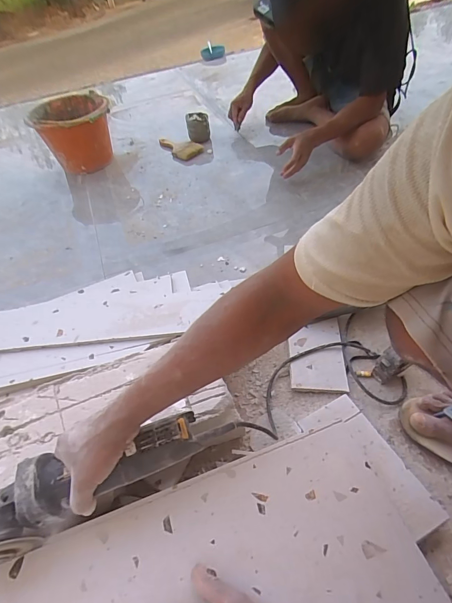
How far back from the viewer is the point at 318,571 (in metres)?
0.380

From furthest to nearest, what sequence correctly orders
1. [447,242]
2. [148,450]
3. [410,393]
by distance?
[410,393], [148,450], [447,242]

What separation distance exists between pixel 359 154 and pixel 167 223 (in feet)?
2.106

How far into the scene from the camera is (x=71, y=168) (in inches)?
49.31

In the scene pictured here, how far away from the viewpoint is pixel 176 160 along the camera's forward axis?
128.0 cm

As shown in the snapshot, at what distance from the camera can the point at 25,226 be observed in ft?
3.542

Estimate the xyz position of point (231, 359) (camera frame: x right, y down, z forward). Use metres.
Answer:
(0.006, 0.064, 0.395)

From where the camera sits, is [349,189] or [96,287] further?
[349,189]

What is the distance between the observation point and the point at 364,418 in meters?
0.577

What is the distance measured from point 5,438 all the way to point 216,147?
112.0 centimetres

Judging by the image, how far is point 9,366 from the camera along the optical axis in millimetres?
648

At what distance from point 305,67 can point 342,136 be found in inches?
13.61

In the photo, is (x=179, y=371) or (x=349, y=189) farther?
(x=349, y=189)

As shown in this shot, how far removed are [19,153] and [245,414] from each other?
4.503 feet

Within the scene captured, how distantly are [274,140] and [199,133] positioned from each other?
0.314m

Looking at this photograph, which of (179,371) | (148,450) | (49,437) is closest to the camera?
(179,371)

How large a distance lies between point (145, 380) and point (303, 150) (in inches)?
34.09

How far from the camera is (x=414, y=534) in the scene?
460mm

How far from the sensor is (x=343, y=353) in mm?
661

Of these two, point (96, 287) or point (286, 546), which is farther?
point (96, 287)

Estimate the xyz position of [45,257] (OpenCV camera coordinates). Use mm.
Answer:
(-492, -121, 971)

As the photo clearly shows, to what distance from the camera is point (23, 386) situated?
2.051 ft

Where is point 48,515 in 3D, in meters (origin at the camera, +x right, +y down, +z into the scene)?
(-0.198, 0.239, 0.403)
